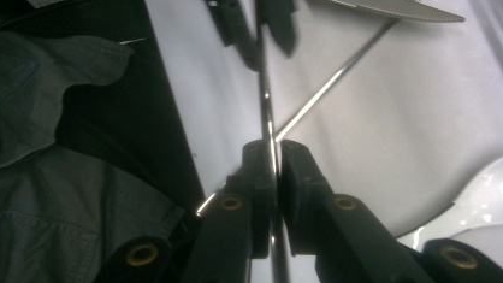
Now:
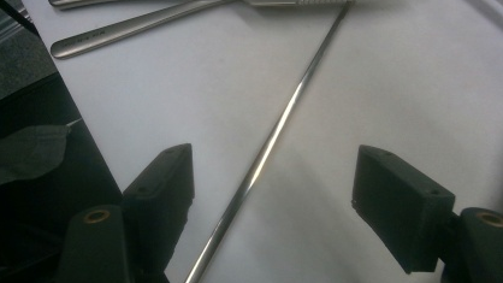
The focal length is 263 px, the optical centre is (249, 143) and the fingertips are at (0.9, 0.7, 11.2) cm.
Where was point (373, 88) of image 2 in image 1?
[390, 93]
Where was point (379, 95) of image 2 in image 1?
[393, 100]
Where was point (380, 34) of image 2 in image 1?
[412, 52]
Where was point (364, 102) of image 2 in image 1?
[379, 102]
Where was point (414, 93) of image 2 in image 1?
[419, 106]
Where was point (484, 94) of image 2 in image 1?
[469, 122]
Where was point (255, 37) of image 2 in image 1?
[314, 25]
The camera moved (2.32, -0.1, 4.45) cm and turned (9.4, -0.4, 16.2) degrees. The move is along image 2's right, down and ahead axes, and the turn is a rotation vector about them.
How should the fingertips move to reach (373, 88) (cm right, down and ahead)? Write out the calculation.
Match in image 1: (390, 93)
Lens distortion: small
Without the rotation = (390, 93) rotated by (-9.4, 0.4, -16.2) degrees = (375, 100)
Disparity in y = 100 - 88 = 12 px
Pixels from centre = 100 - 143 = -43 px
Depth = (focal length · move down - pixels from centre · move ahead) / disparity = (263 · (-0.1) - (-43) · 4.45) / 12 = (-26.3 - (-191.35)) / 12 = 165.05 / 12 = 13.8 cm
Right of the camera = (x - centre x) · depth / focal length = (373 - 249) · 13.8 / 263 = 6.5 cm
Down from the camera = (y - centre y) · depth / focal length = (88 - 143) · 13.8 / 263 = -2.9 cm
From the fingertips = (right, down, depth) - fingertips = (6.5, -2.9, 13.8) - (0.9, 0.7, 11.2) = (5.6, -3.6, 2.6) cm
Between the fingers? no
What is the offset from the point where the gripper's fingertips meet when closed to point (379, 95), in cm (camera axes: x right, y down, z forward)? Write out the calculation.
Match in image 1: (393, 100)
Lens distortion: small
Without the rotation = (393, 100) rotated by (-9.4, 0.4, -16.2) degrees = (380, 105)
Disparity in y = 105 - 95 = 10 px
Pixels from centre = 105 - 143 = -38 px
Depth = (focal length · move down - pixels from centre · move ahead) / disparity = (263 · (-0.1) - (-38) · 4.45) / 10 = (-26.3 - (-169.1)) / 10 = 142.8 / 10 = 14.3 cm
Right of the camera = (x - centre x) · depth / focal length = (379 - 249) · 14.3 / 263 = 7.1 cm
Down from the camera = (y - centre y) · depth / focal length = (95 - 143) · 14.3 / 263 = -2.6 cm
From the fingertips = (right, down, depth) - fingertips = (7.1, -2.6, 14.3) - (0.9, 0.7, 11.2) = (6.2, -3.3, 3.1) cm
Between the fingers? no
